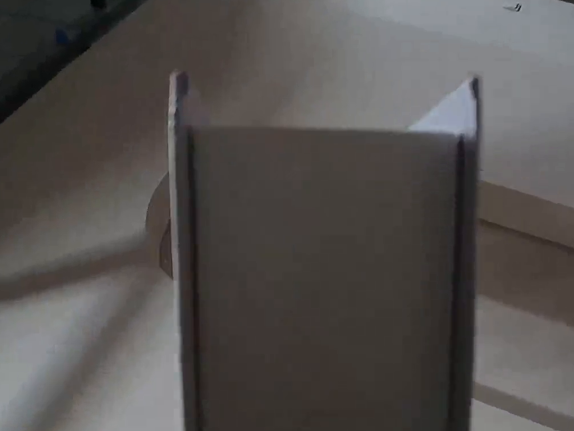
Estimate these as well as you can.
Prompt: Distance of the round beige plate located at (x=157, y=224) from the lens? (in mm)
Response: About 1885 mm

